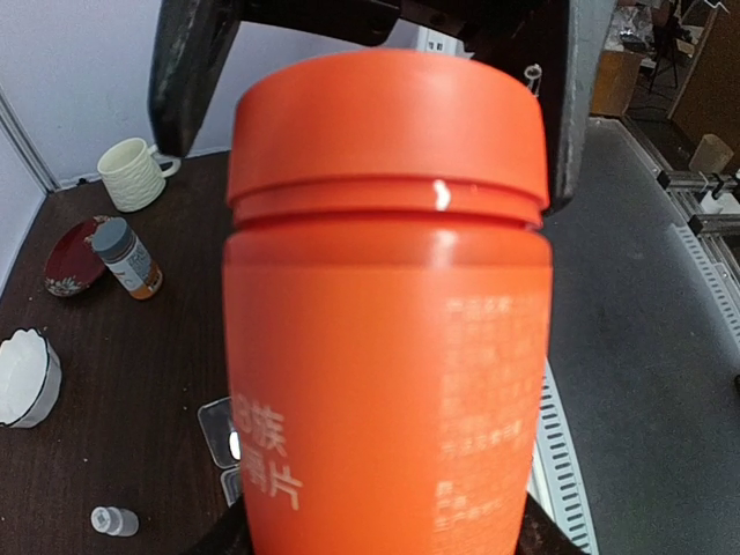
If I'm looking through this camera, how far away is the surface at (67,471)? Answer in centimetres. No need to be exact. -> 32cm
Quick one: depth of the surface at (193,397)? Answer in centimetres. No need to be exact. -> 38cm
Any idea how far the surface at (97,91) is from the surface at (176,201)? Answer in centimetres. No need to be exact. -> 29cm
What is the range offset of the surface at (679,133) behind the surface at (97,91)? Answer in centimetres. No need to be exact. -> 155cm
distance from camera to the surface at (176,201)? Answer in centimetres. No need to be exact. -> 55cm
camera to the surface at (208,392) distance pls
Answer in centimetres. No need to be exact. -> 39cm
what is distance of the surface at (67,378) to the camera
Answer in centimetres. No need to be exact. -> 39cm
